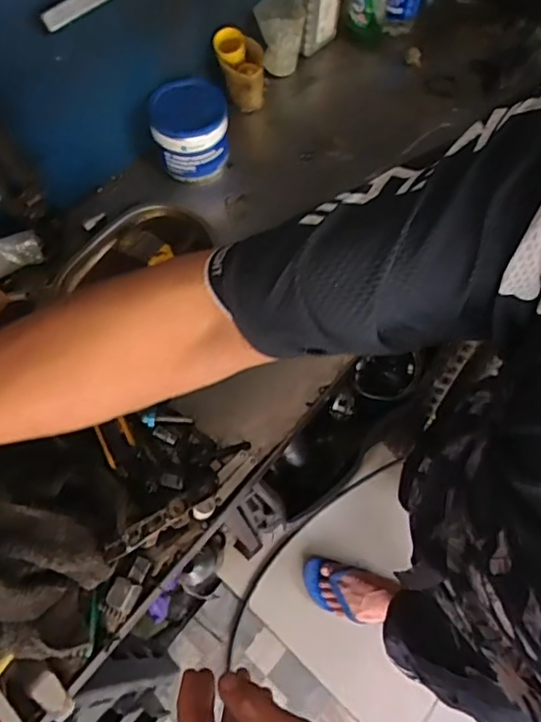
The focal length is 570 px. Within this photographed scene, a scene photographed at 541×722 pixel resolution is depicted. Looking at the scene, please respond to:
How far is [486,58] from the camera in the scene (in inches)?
33.15

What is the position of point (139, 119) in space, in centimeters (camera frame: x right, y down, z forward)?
(-18.1, -33.6, 74.0)

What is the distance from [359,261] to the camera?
27.2 cm

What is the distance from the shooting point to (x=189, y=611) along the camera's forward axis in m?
1.354

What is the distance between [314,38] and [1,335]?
2.383 feet

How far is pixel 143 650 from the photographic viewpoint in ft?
3.868

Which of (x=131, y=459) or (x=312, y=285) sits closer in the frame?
(x=312, y=285)

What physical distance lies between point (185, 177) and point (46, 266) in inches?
8.70

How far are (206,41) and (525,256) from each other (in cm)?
66.1

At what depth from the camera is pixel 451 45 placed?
0.847 meters

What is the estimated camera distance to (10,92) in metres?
0.555

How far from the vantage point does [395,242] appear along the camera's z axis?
0.852 feet

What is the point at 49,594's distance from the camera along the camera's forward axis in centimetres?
52.4

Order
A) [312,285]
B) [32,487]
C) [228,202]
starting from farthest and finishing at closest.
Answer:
[228,202], [32,487], [312,285]

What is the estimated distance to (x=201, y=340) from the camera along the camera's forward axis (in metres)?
0.329

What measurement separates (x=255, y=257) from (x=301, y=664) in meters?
1.242

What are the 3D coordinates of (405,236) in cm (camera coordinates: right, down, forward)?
(6.2, -6.0, 25.9)

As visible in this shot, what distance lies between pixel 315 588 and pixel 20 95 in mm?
1169

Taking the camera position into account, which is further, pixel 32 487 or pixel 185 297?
pixel 32 487

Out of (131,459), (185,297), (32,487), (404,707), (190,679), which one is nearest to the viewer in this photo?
(185,297)

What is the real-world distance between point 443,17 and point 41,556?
3.096 feet

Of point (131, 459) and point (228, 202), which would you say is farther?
point (228, 202)

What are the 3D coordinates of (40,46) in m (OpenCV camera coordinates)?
(-0.239, -0.328, 0.546)
